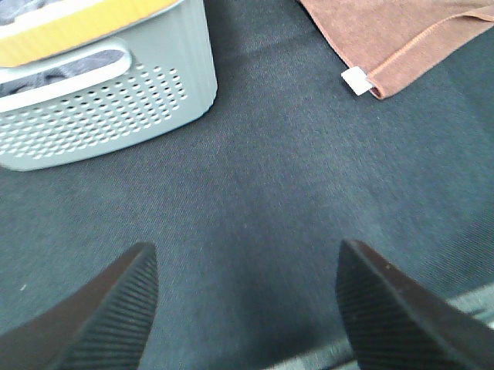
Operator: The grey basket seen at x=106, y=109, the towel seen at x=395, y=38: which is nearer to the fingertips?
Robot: the grey basket
